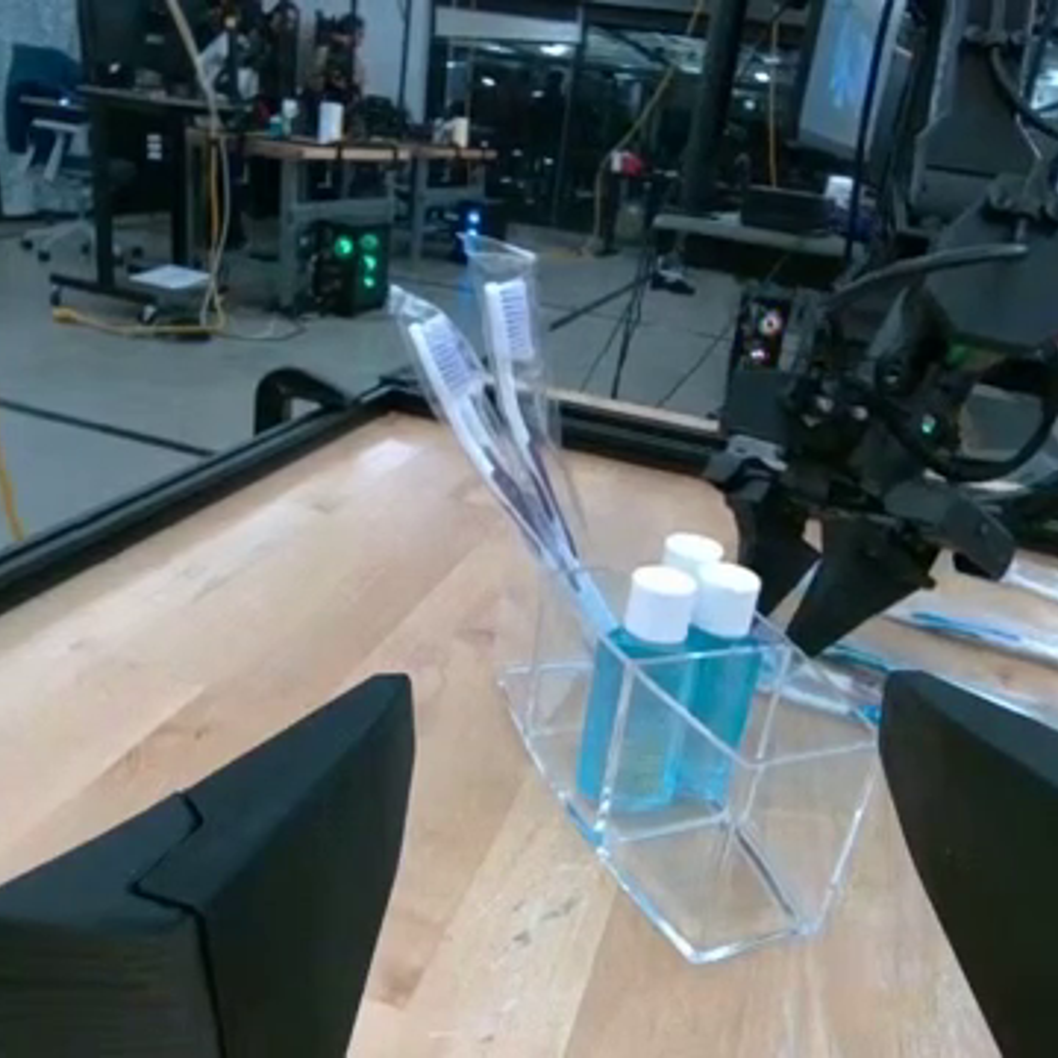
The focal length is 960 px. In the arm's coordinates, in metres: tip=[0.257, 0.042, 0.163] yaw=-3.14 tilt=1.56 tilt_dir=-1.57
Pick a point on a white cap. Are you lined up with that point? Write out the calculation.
White cap: pixel (659, 603)
Where the gripper would land if lowered vertically: below the image
Gap right in the image ≈ 0.036 m
Gap up in the image ≈ 0.210 m
Image right, in the arm's axes = (cos(yaw), sin(yaw)) = (cos(-3.14), sin(-3.14)) = (-1.000, -0.002)
Image up, in the arm's axes = (-sin(yaw), cos(yaw)) = (0.002, -1.000)
Move = gap right * image right + gap up * image up = 0.036 * (-1.000, -0.002) + 0.210 * (0.002, -1.000) = (-0.036, -0.210) m
Target = tip + move = (0.257, 0.042) + (-0.036, -0.210) = (0.221, -0.168) m
Length of the move = sqrt((-0.036)^2 + (-0.210)^2) = 0.213 m
Lined up (within 0.02 m)? 0.213 >= 0.02, so no
